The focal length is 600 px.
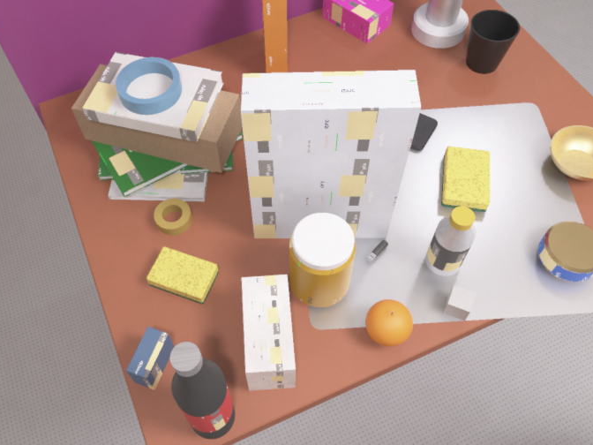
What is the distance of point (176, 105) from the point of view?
882 mm

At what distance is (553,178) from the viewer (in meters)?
0.97

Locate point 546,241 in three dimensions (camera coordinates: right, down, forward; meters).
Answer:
(0.356, 0.027, 0.877)

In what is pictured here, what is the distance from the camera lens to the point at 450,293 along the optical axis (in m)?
0.85

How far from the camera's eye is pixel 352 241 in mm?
766

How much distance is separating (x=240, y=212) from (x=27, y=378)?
930 mm

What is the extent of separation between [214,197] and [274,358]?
32.0 cm

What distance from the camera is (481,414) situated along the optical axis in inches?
58.06

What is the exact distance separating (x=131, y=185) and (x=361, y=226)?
0.36 meters

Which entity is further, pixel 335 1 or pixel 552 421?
pixel 552 421

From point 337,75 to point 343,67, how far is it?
42.8cm

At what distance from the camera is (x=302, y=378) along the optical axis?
2.630ft

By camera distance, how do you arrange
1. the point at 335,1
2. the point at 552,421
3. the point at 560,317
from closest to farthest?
the point at 335,1, the point at 552,421, the point at 560,317

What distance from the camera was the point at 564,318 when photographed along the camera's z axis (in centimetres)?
160.8

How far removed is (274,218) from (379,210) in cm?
14.9

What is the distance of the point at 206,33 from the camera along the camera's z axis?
111.5 cm

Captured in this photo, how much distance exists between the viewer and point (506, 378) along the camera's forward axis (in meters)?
1.52

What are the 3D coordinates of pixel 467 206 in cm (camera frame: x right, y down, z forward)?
(26.1, -2.5, 93.5)

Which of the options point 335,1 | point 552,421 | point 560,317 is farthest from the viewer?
point 560,317

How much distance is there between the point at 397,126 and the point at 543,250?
33.5 centimetres

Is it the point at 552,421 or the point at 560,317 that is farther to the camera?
the point at 560,317

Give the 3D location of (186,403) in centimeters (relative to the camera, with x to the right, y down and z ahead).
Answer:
(-11.8, 19.5, 63.4)
